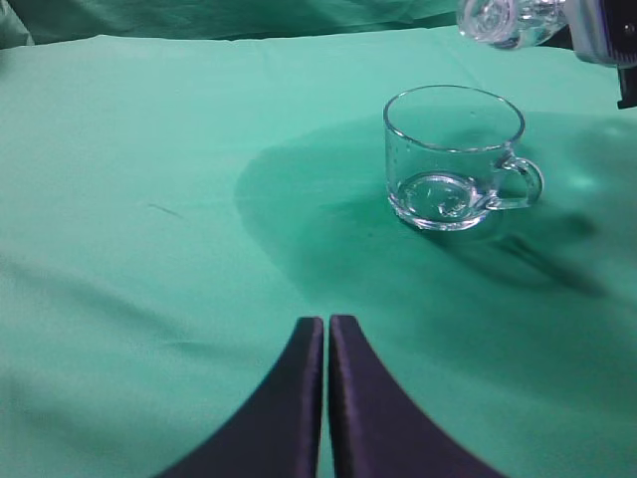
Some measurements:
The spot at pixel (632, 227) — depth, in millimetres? In camera coordinates, the spot at pixel (632, 227) has a depth of 329 millimetres.
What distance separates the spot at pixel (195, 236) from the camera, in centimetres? Relative to the camera, the spot at pixel (195, 236) sits at a depth of 34.3 centimetres.
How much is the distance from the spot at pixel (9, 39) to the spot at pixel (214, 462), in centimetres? Straight-line distance, the spot at pixel (9, 39) to the spot at pixel (214, 462): 70.4 centimetres.
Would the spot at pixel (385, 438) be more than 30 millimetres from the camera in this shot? yes
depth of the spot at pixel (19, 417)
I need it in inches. Along the camera's viewing axis, the spot at pixel (19, 417) is 9.6 inches out.
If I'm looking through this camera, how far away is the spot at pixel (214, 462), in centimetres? Along the camera's viewing axis, the spot at pixel (214, 462) is 6.3 centimetres out.
